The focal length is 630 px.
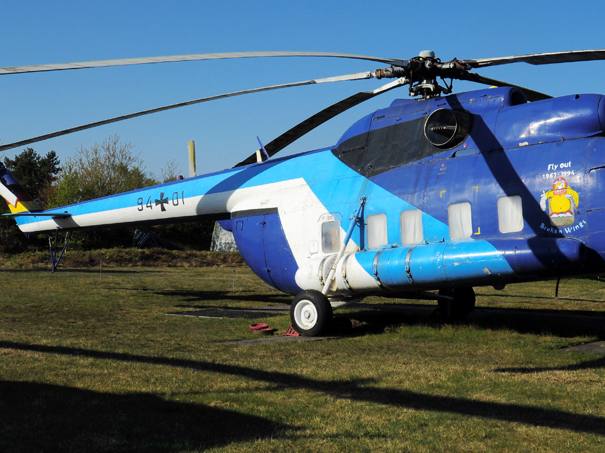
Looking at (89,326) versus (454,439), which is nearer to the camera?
(454,439)

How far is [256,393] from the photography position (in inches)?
324

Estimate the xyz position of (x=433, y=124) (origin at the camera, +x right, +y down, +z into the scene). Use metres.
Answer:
(2.75, -2.14, 13.05)

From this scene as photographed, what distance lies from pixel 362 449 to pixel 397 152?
874cm

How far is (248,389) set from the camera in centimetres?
847

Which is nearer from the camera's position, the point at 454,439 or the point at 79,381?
the point at 454,439

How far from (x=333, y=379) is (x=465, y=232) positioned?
4.74 meters

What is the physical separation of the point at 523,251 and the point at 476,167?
7.23 ft

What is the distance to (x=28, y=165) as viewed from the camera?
75822 millimetres

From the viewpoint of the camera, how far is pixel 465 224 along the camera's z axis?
12.3 meters

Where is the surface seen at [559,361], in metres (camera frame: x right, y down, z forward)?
(4.32, 2.28, 10.30)

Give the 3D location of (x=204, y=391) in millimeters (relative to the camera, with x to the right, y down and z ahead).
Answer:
(-1272, 2153, 8342)

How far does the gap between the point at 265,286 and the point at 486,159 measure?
18.5 m

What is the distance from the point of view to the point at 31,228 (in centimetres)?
2316

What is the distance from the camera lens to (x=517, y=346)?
1189 centimetres

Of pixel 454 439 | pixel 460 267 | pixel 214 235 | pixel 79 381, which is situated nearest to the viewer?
pixel 454 439

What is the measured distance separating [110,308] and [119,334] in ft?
18.7

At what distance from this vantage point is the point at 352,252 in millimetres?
13973

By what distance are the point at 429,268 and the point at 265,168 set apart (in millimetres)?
5869

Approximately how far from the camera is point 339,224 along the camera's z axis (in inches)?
564

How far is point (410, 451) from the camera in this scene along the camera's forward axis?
233 inches

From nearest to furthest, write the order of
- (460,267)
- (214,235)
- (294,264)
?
(460,267), (294,264), (214,235)

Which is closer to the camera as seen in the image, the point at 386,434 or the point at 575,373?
the point at 386,434
